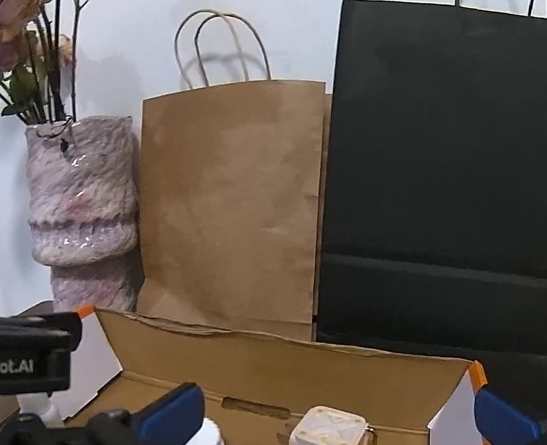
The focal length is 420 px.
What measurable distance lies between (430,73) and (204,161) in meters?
0.221

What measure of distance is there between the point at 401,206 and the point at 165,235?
0.805 feet

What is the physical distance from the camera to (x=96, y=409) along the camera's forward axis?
0.308 metres

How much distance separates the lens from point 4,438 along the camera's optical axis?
67mm

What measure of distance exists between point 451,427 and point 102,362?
0.298m

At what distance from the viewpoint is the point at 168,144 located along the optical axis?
41.9 centimetres

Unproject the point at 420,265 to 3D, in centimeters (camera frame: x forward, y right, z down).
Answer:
(29.1, 10.8, 3.0)

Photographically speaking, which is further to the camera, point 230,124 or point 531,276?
point 230,124

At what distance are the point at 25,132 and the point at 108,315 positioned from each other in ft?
0.713

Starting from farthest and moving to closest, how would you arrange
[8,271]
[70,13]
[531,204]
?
[8,271], [70,13], [531,204]

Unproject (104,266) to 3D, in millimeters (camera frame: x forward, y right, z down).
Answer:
(429, -187, 42)

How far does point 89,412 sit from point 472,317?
1.064ft

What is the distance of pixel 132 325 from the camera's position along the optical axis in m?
0.345

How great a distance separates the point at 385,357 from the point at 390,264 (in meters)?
0.069

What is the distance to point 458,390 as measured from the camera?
25.1 cm

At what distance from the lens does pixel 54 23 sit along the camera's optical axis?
0.319 m

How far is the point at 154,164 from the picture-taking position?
431 millimetres

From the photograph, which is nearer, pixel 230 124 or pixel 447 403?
pixel 447 403

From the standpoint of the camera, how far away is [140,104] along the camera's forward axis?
476 millimetres

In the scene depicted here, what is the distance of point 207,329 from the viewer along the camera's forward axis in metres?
0.320

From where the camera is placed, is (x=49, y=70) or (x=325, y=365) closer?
(x=325, y=365)

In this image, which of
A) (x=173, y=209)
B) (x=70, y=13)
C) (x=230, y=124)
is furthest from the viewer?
(x=70, y=13)

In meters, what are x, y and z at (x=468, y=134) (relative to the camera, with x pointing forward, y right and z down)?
(0.267, 0.135, -0.067)
